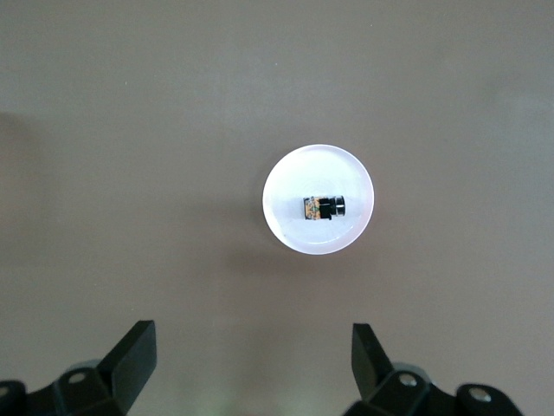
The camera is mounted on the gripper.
Vertical end effector aim correction toward the pale round plate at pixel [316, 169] (wrist cam)	Up
the pale round plate depth value	56 centimetres
sideways offset of the pale round plate from fingertips	Right: 8 centimetres
